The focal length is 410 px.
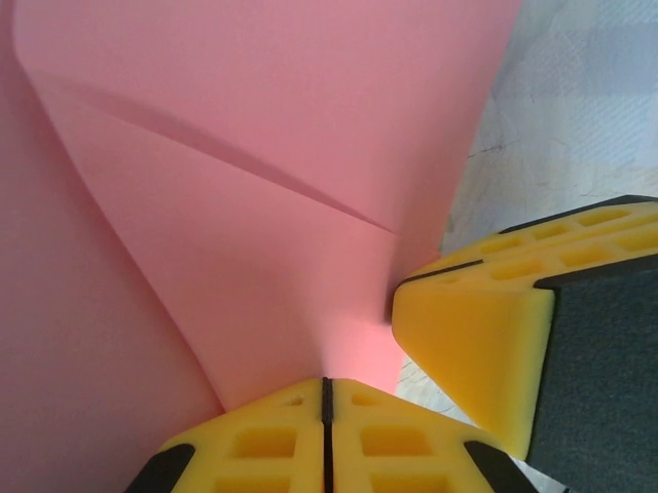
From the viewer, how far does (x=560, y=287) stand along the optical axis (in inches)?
2.63

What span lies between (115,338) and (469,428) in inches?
2.27

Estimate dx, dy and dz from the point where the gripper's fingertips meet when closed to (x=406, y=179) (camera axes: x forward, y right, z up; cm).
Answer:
(0.4, 1.9, 5.2)

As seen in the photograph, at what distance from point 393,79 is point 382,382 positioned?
77 millimetres

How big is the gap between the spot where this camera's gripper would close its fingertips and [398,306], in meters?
0.028

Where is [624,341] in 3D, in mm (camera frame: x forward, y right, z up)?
(65, 49, -15)

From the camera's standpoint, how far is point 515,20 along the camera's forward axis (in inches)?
4.42

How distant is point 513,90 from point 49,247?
12.5 centimetres

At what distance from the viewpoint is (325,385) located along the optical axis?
0.083 m

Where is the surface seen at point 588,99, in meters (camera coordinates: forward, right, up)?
(0.164, 0.109, 0.061)

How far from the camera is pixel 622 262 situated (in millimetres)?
69

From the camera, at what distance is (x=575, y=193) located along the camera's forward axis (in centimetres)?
18.0

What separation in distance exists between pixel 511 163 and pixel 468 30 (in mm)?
49

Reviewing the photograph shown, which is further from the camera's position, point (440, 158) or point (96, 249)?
point (440, 158)

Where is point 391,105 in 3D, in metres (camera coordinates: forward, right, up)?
(0.087, 0.015, 0.031)

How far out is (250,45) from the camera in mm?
62

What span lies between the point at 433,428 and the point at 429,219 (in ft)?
0.183

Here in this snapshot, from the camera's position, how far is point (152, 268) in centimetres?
6.1

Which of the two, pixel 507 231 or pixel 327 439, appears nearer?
pixel 327 439

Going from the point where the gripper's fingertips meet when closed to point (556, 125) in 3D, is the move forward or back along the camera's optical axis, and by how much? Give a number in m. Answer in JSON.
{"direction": "forward", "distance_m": 0.056}

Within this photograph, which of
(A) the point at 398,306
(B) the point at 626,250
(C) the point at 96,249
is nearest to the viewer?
(C) the point at 96,249

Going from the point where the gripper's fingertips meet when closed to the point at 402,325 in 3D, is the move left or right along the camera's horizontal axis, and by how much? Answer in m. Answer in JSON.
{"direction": "right", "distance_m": 0.018}

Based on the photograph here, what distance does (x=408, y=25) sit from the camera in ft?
0.277

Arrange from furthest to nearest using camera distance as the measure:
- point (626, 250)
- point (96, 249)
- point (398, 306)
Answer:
point (398, 306), point (626, 250), point (96, 249)

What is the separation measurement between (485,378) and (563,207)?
0.130 m

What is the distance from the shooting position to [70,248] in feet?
0.173

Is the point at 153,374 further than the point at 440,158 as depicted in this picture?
No
